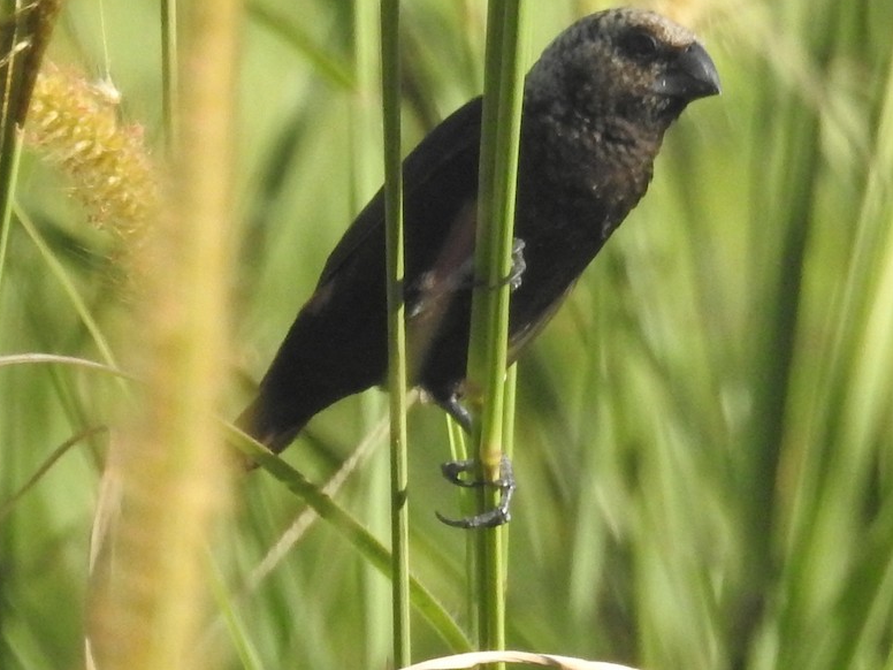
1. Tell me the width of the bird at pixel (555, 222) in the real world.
3.4 cm
